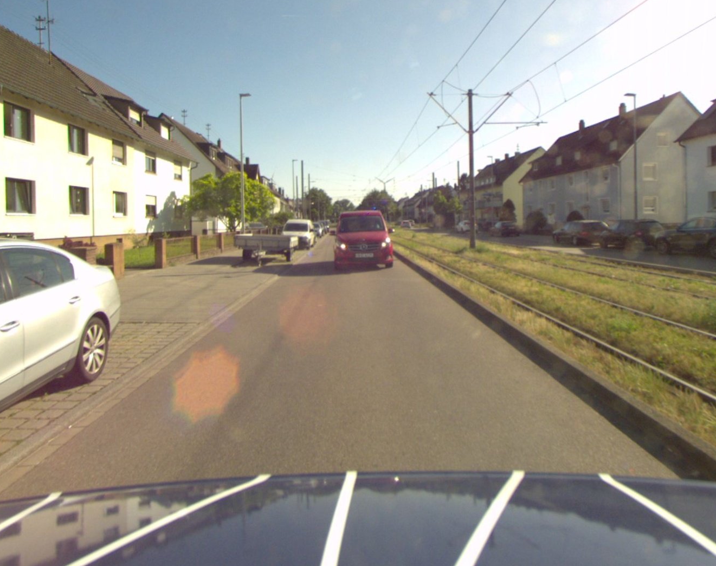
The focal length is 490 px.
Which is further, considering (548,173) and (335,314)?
(548,173)

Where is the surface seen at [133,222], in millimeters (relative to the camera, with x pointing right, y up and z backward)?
(-12465, 3444, -26900)

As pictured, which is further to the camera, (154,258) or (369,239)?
(154,258)

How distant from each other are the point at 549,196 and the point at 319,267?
44245 mm

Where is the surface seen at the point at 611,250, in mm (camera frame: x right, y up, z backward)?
(12066, 1620, -23713)

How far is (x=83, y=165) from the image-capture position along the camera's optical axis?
2165cm

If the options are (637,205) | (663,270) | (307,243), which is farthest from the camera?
(637,205)

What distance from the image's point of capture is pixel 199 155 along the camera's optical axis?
4407 cm

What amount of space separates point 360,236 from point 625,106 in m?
43.2

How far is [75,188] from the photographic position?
21.2 meters

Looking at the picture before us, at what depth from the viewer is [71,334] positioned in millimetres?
4521

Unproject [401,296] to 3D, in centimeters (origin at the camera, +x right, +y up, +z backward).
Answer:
(91, -25, -1056)

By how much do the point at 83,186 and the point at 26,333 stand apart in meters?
21.0

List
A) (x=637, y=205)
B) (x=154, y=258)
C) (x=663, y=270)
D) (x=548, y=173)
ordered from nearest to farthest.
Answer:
(x=663, y=270) → (x=154, y=258) → (x=637, y=205) → (x=548, y=173)

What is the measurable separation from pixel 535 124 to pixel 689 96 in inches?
1101

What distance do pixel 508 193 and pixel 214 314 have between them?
67173mm

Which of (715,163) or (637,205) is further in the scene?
(637,205)

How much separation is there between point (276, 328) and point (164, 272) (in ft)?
29.9

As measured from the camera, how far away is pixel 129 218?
86.8 feet

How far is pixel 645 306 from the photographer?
28.4 ft

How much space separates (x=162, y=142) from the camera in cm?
3082

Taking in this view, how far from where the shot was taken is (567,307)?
28.0 ft

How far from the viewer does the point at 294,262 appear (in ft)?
66.9
